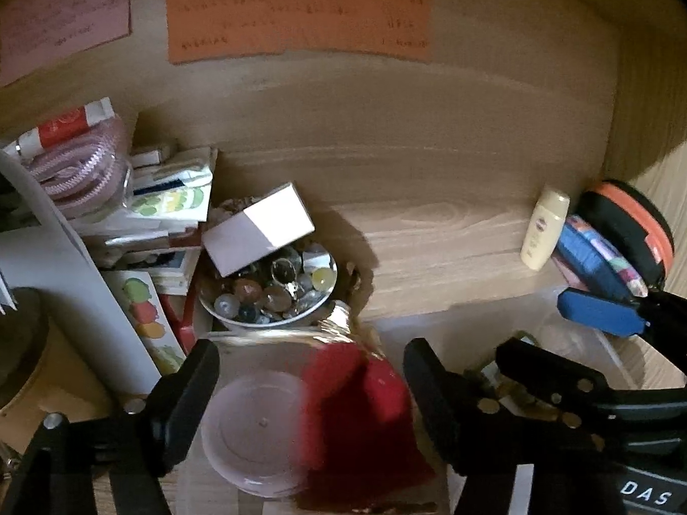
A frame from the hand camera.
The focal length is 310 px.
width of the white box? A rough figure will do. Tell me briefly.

The estimated width of the white box is 3 centimeters.

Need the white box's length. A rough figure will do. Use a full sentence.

The maximum extent of the white box is roughly 7 centimeters.

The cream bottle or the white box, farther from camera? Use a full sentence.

Of the two, the cream bottle and the white box, the farther is the cream bottle.

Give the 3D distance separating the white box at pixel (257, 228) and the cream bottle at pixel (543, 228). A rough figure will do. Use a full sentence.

The distance of the white box from the cream bottle is about 31 centimeters.

